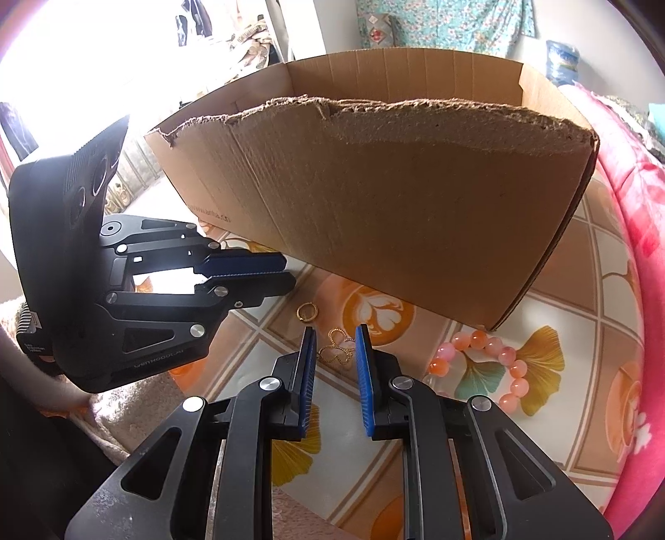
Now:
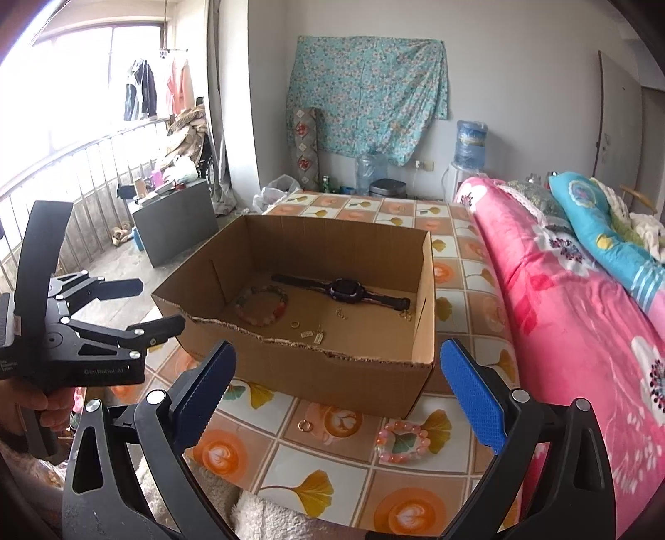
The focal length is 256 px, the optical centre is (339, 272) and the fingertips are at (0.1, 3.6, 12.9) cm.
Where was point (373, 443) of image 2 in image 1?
[424, 368]
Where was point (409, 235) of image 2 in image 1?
[498, 66]
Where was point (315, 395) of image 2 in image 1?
[334, 253]
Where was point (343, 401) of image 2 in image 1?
[382, 267]
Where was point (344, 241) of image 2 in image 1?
[410, 78]
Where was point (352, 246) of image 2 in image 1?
[421, 83]
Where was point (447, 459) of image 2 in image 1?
[546, 432]
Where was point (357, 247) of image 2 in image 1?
[428, 85]
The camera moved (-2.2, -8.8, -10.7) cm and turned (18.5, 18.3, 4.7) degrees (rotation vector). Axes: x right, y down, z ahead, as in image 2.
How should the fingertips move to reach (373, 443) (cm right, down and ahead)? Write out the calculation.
Match in image 1: (424, 368)
Lens distortion: too large to triangulate
Estimated depth ≈ 21.0 cm
Right of the camera ≈ 3.3 cm
Down from the camera ≈ 16.9 cm
Offset = (right, down, depth) - fingertips = (3.3, 16.9, 21.0) - (0.1, 3.6, 12.9) = (3.2, 13.3, 8.1) cm
Is that point where the fingertips would close? no
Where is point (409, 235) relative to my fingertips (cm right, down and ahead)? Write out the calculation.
Match in image 1: (498, 66)
Lens distortion: too large to triangulate
Estimated depth ≈ 33.8 cm
Right of the camera ≈ 9.5 cm
Down from the camera ≈ -5.1 cm
Offset = (right, down, depth) - fingertips = (9.5, -5.1, 33.8) - (0.1, 3.6, 12.9) = (9.4, -8.7, 20.9) cm
Is that point where the fingertips would close? no
